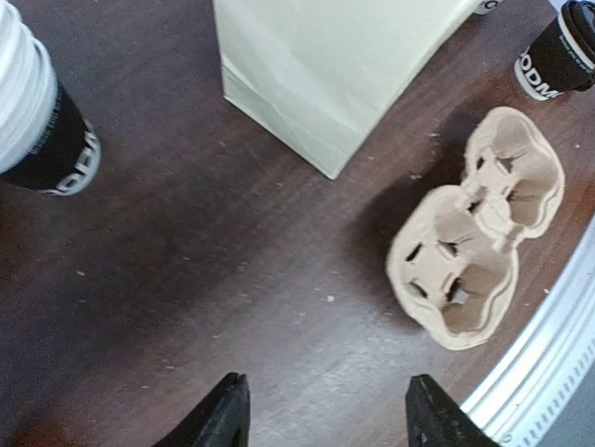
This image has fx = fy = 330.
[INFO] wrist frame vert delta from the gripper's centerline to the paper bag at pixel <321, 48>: up by 10.0cm
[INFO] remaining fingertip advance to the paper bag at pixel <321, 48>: 9.2cm
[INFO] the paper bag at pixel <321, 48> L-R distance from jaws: left by 0.4cm
